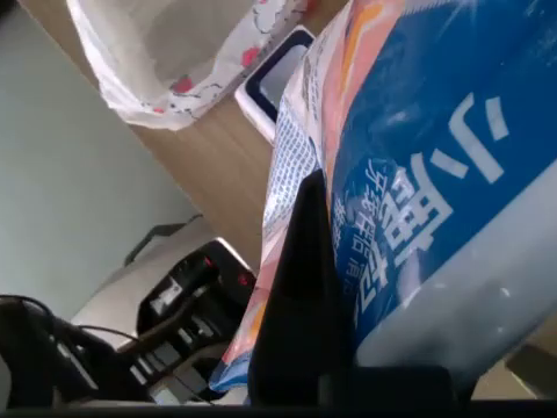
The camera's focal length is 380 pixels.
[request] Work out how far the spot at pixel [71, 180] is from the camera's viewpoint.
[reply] 1.60 metres
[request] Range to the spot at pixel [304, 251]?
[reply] 0.08 metres
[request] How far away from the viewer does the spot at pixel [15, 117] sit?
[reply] 1.74 metres
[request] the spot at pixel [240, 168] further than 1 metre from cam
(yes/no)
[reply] no
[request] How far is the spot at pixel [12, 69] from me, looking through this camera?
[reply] 1.79 metres
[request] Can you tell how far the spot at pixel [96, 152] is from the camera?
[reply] 1.60 metres
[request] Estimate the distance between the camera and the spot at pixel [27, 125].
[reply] 1.71 metres
